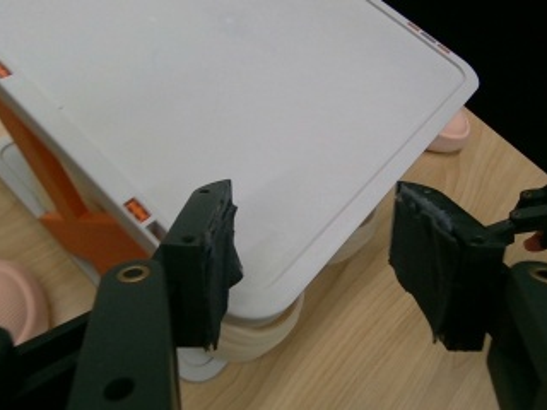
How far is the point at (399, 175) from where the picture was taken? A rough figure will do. 7in
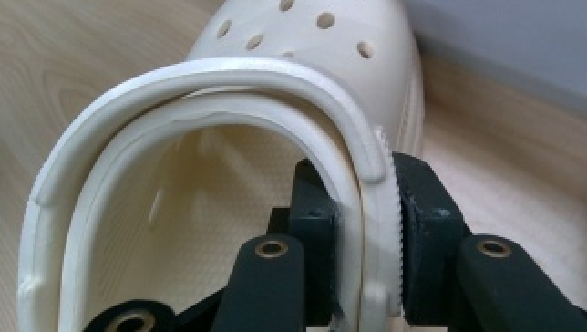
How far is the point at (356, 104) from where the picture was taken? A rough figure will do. 3in
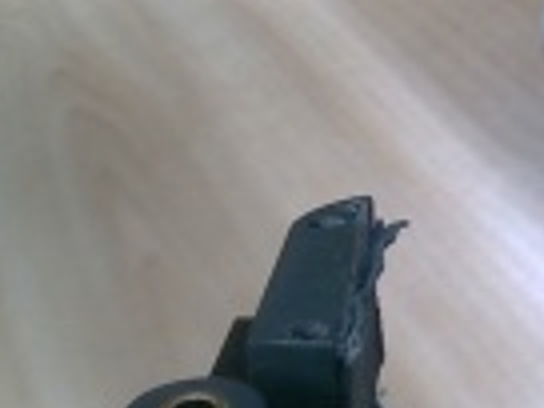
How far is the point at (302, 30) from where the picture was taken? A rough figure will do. 13in
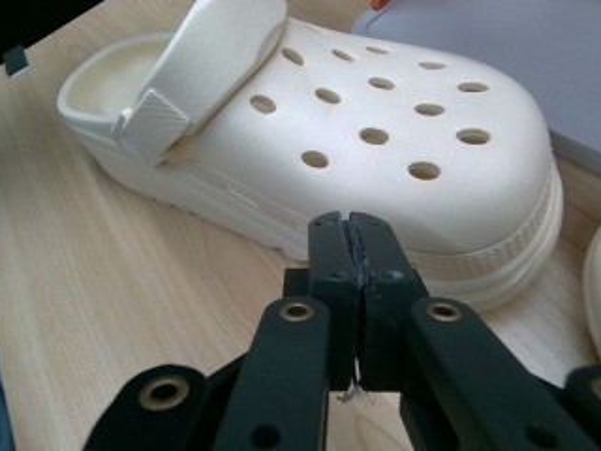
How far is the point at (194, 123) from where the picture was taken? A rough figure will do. 6in
